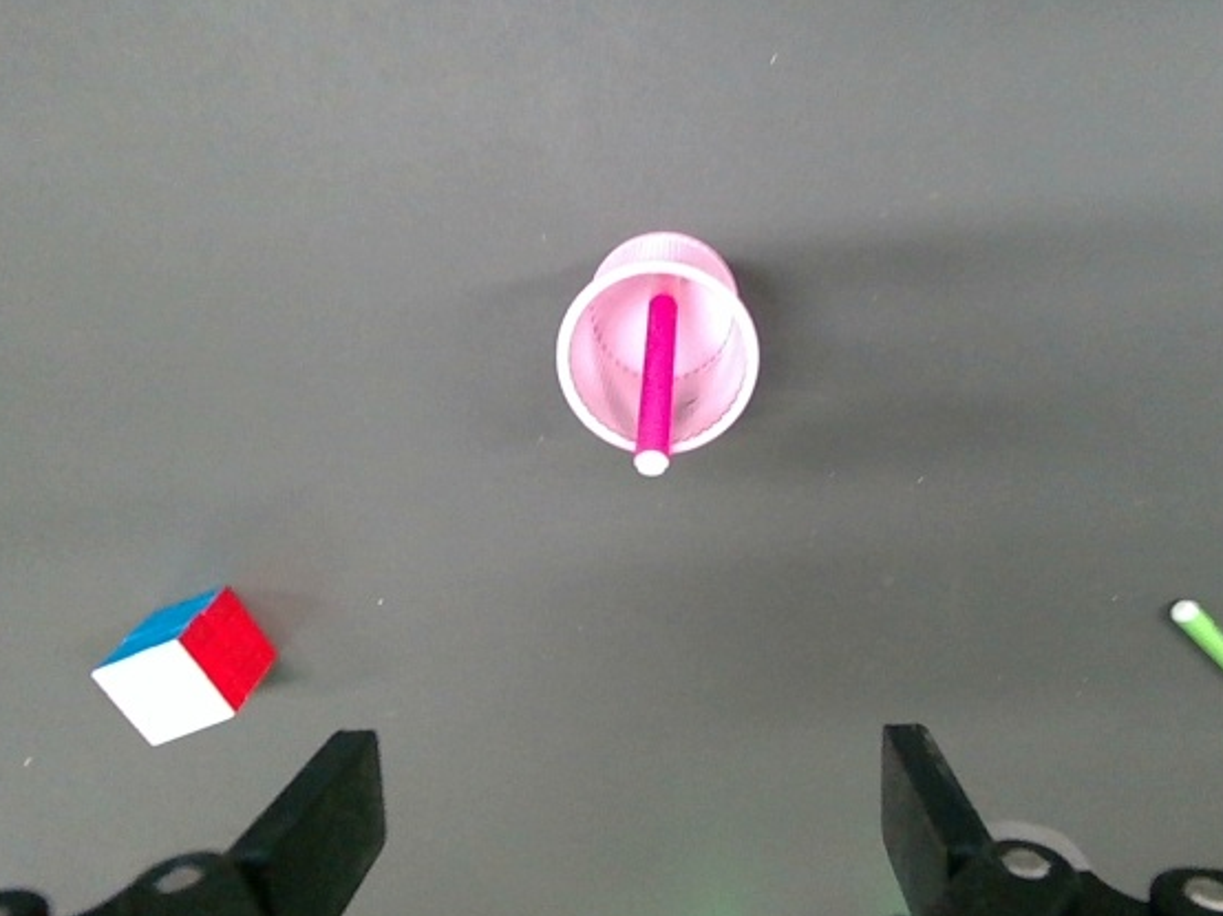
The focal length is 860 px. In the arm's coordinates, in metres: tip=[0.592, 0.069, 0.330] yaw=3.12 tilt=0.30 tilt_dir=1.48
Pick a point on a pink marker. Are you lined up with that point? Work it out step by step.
Pink marker: pixel (658, 382)
Going straight down, the gripper lands at: (676, 388)
Gap right in the picture ≈ -0.007 m
Gap up in the picture ≈ 0.004 m
Picture right, in the arm's axes = (cos(yaw), sin(yaw)) = (cos(3.12), sin(3.12)) = (-1.000, 0.022)
Picture up, in the arm's axes = (-sin(yaw), cos(yaw)) = (-0.022, -1.000)
Move = gap right * picture right + gap up * picture up = -0.007 * (-1.000, 0.022) + 0.004 * (-0.022, -1.000) = (0.007, -0.004) m
Target = tip + move = (0.592, 0.069) + (0.007, -0.004) = (0.599, 0.065) m
Distance to move = sqrt(0.007^2 + (-0.004)^2) = 0.008 m
Lined up (within 0.02 m)? 0.008 < 0.02, so yes
